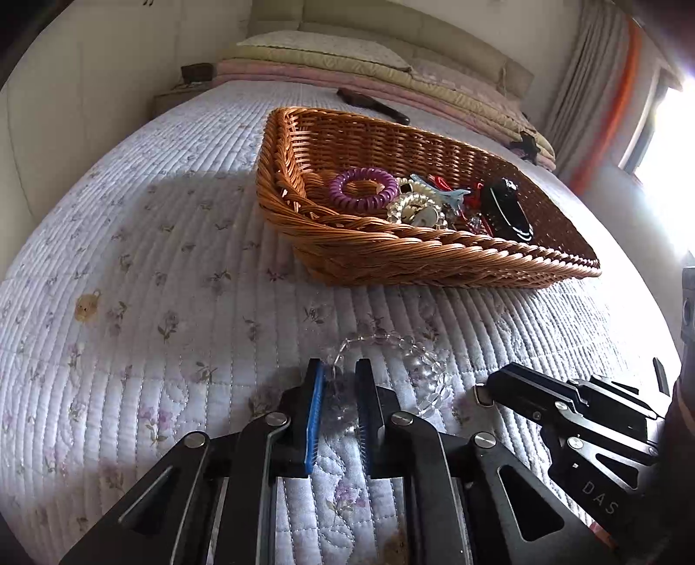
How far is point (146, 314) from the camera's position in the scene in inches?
4.54

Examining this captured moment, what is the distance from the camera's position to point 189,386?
0.333 ft

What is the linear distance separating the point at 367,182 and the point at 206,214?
12.2cm

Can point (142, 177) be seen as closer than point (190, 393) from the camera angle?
No

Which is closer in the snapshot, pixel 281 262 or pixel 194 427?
pixel 194 427

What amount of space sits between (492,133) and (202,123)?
123.7cm

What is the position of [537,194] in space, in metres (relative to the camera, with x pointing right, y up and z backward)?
(0.221, 0.117, -0.226)

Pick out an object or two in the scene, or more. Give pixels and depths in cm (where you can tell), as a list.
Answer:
- clear bead bracelet (417, 357)
- bed (174, 270): 13.7 cm

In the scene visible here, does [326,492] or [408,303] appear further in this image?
[408,303]

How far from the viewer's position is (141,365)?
0.100m

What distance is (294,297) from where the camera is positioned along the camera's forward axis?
0.476 feet

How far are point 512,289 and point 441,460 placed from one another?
0.633 feet

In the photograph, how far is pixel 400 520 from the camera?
0.273 ft

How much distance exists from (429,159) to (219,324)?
0.813ft

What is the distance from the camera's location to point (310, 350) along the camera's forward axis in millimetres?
128

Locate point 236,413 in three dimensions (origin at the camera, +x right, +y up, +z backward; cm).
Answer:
(-4.5, -4.9, -10.1)

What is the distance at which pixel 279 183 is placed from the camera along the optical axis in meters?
0.099

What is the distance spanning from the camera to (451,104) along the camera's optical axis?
2.837 ft
